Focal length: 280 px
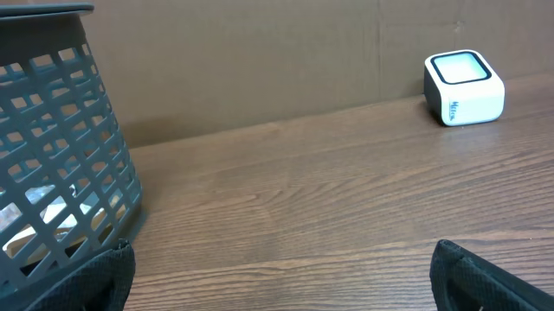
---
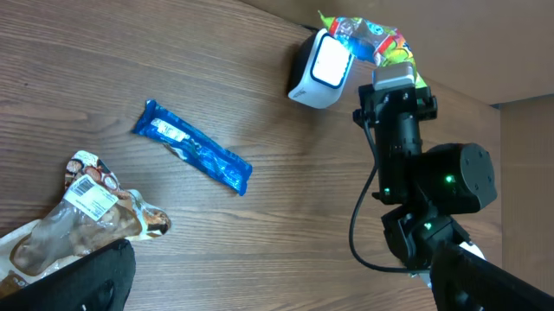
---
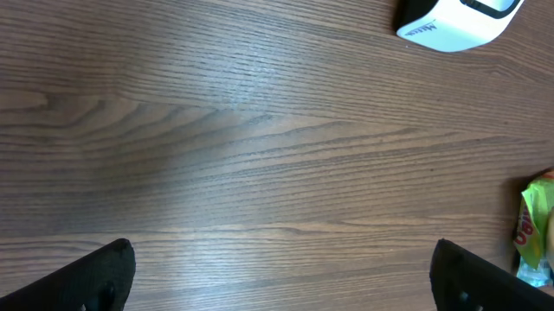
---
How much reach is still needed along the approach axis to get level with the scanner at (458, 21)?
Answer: 0.211 metres
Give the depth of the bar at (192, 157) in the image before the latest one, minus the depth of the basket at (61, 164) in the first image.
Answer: 0.171 metres
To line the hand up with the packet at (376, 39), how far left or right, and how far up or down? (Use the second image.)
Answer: 0.127 metres to the right, 0.049 metres up
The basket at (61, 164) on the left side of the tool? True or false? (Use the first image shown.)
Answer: true
